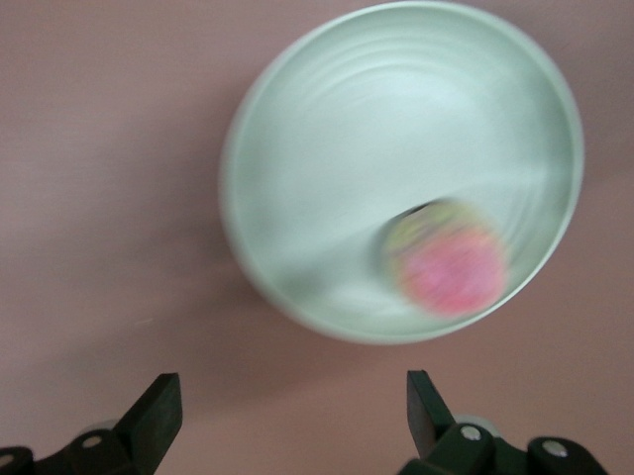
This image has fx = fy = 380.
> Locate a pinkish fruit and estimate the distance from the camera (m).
[451, 263], 0.231 metres
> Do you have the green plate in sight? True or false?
True
